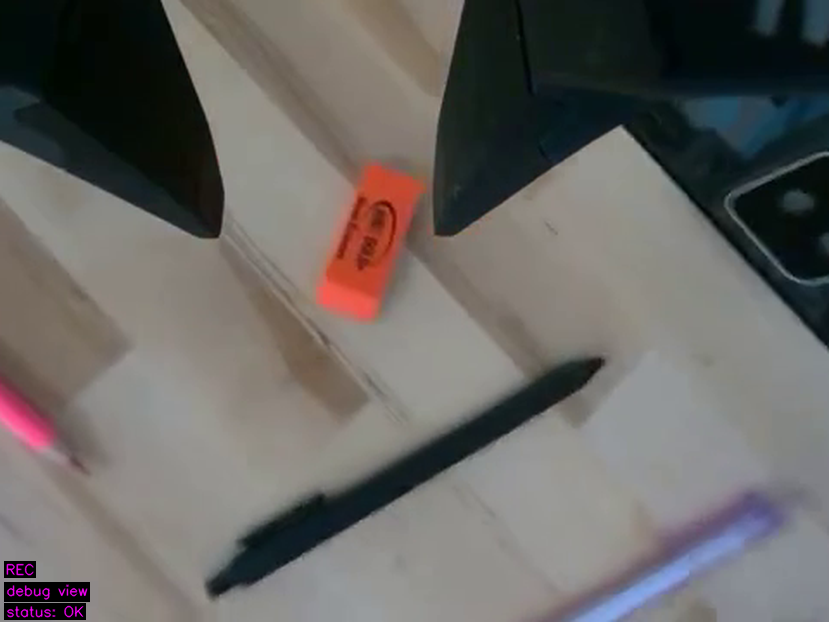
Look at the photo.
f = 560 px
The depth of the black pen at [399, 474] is 17.7 cm.
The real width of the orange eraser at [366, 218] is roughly 2.0 cm.
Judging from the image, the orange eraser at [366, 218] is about 5.2 cm long.
